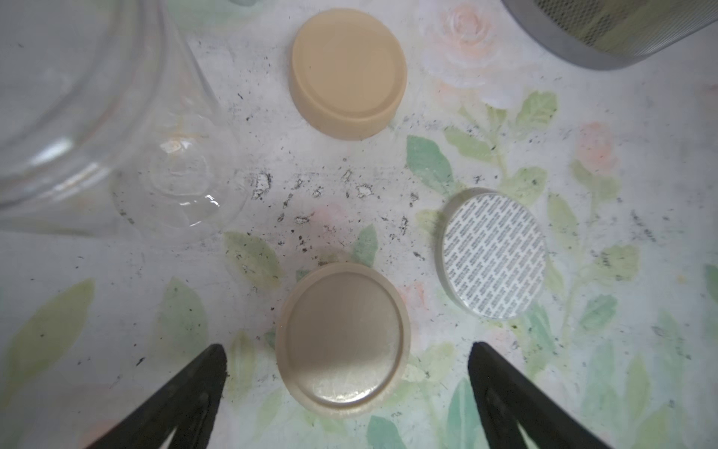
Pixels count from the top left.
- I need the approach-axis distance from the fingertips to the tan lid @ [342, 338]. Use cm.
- approx. 3.5 cm
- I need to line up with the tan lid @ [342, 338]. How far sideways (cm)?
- left by 0.5 cm
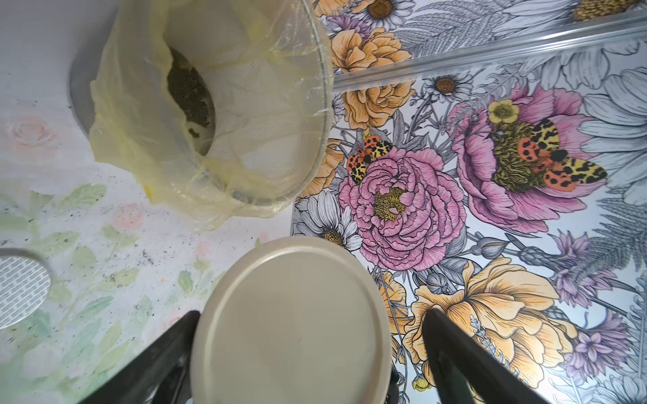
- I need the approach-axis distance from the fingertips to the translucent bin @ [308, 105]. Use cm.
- approx. 32.4 cm
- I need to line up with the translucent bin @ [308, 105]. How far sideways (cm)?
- left by 1.3 cm
